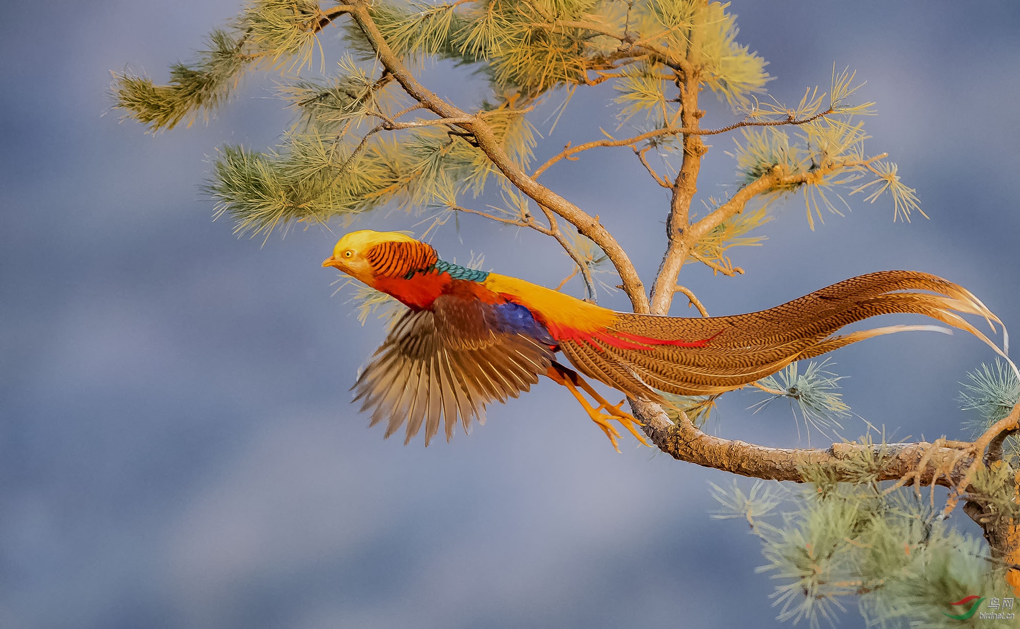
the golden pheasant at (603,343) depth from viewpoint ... 72.8 inches
